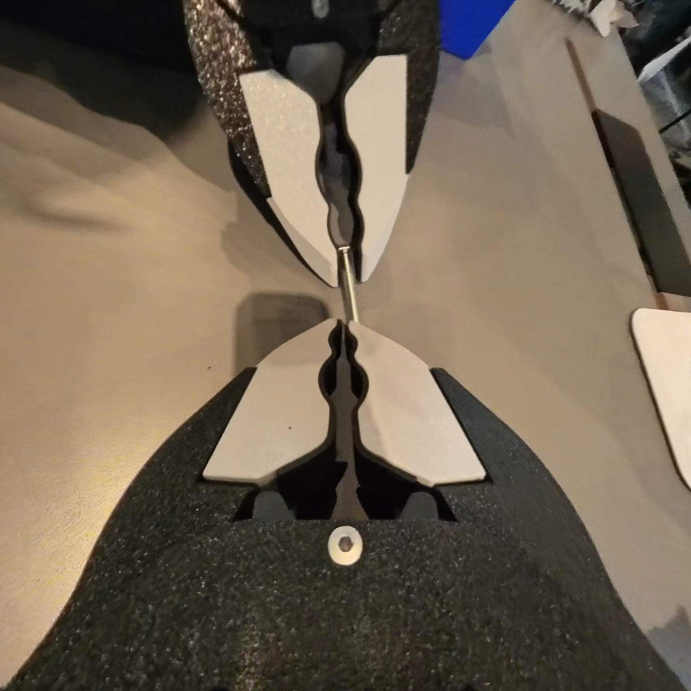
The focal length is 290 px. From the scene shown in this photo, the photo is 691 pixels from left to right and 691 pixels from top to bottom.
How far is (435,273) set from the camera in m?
0.201

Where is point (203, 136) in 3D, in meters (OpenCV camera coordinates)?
(-0.079, -0.116, 0.162)

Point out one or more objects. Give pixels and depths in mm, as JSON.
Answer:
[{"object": "dark flat slab", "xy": [635, 187], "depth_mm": 358}]

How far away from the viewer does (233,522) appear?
0.054 m

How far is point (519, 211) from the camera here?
0.840 ft

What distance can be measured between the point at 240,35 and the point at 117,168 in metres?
0.088

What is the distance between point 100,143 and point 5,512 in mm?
161

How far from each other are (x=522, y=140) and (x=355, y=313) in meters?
0.288

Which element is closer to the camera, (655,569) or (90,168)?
(90,168)

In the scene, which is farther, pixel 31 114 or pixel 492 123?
pixel 492 123

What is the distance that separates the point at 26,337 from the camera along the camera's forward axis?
0.113 metres

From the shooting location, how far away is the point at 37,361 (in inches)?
4.41

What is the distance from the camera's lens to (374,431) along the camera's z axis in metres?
0.073

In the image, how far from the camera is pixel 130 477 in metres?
0.113

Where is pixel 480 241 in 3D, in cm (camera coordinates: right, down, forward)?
(10.5, -8.1, 22.7)

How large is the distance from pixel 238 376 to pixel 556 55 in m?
0.561

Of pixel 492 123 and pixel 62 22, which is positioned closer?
pixel 62 22

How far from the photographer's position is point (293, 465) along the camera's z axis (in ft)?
0.213
